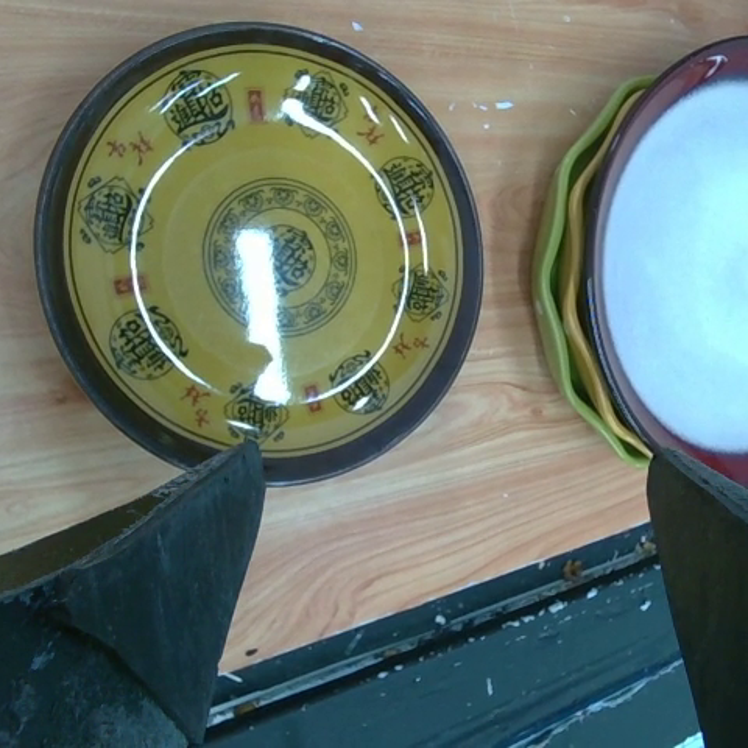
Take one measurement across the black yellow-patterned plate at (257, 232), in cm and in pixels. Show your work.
Physical span ≈ 15.1 cm
Opposite edges: (38, 207), (481, 295)
Apparent span = √((481 − 38)² + (295 − 207)²) = 452 px
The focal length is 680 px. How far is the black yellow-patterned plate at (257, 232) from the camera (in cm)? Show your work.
Depth = focal length × physical span ÷ apparent span = 680 × 15.1 ÷ 452 = 22.7 cm
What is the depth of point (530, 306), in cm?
30.7
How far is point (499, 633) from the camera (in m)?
0.320
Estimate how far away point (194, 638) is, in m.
0.110
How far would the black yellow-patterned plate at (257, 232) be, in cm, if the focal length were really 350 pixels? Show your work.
Depth = focal length × physical span ÷ apparent span = 350 × 15.1 ÷ 452 = 11.7 cm
